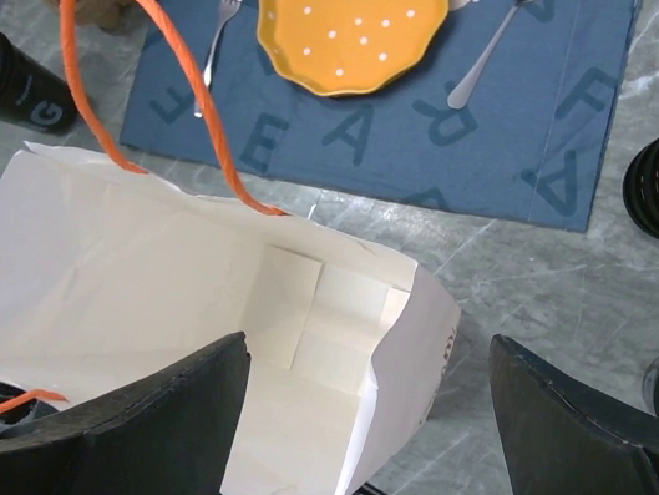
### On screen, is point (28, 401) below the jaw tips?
Yes

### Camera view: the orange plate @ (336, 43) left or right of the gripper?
Left

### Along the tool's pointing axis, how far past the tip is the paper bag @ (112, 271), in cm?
12.2 cm

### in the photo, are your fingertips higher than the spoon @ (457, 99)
No

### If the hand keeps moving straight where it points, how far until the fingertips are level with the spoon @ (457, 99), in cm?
35.1 cm

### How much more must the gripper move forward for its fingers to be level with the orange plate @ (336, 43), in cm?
41.8 cm

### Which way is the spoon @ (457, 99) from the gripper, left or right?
Right

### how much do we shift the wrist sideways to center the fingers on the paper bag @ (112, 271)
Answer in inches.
6.6 in to the left

